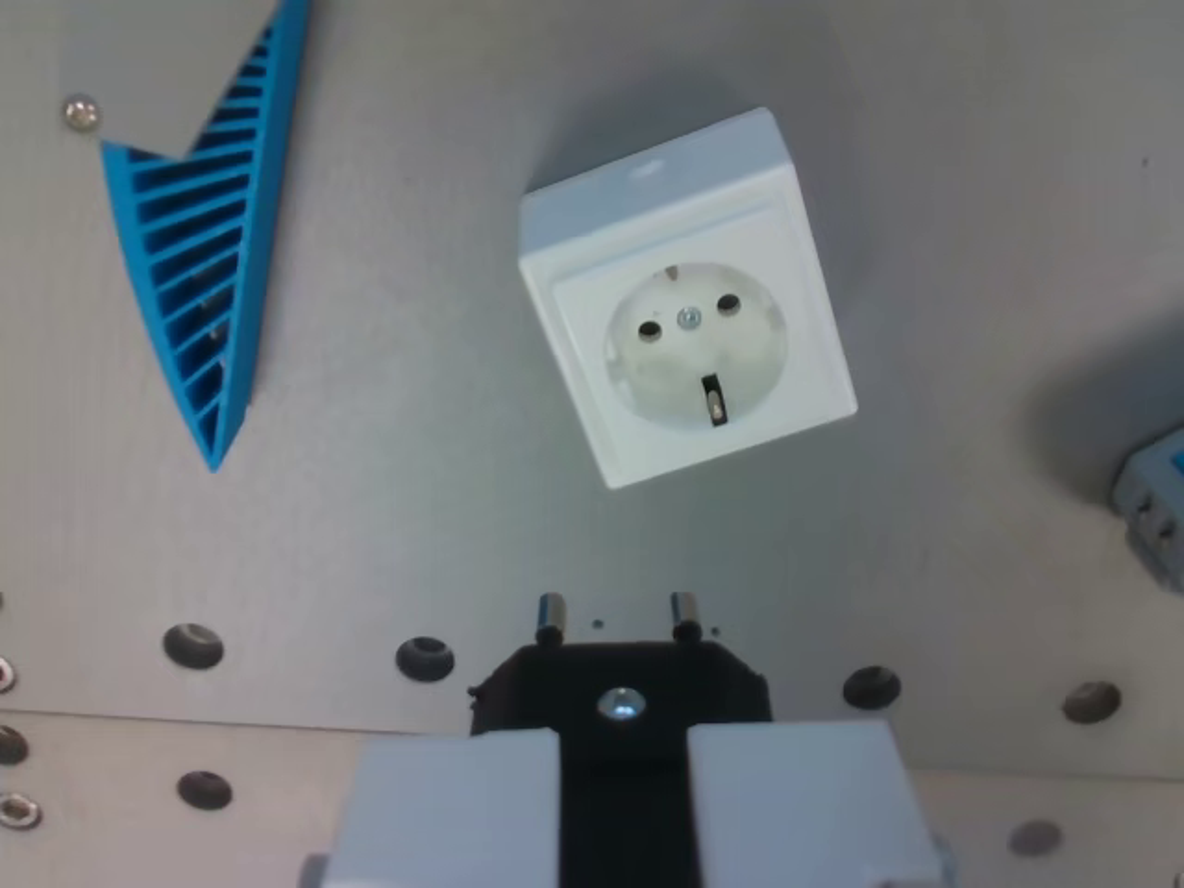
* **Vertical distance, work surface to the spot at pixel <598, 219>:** 40 mm
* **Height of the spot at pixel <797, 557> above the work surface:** 0 mm
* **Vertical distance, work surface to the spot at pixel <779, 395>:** 50 mm
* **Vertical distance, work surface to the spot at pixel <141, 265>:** 33 mm
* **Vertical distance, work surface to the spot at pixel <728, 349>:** 35 mm
